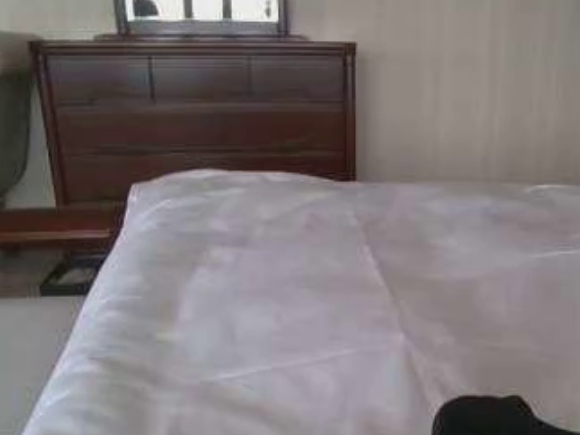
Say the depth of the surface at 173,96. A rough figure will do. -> ~2.80 metres
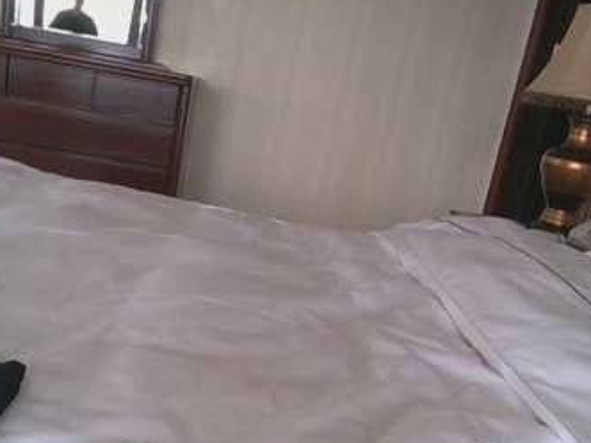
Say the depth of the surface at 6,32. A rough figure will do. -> ~3.33 metres
